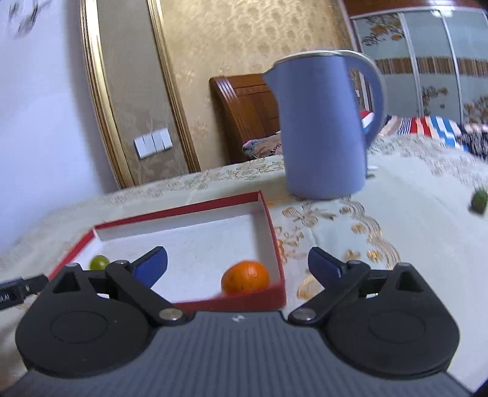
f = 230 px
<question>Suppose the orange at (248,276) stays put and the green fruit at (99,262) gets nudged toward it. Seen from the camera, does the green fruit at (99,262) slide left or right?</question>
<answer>Right.</answer>
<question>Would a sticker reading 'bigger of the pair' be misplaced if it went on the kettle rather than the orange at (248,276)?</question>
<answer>No.</answer>
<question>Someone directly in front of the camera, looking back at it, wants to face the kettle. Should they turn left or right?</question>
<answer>Left.</answer>
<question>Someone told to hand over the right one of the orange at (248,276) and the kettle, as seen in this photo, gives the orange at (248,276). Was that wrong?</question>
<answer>Yes.</answer>
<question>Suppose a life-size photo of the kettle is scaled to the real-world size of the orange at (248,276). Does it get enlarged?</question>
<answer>No.</answer>
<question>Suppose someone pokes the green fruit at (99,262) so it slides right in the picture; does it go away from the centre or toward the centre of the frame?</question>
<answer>Toward the centre.</answer>
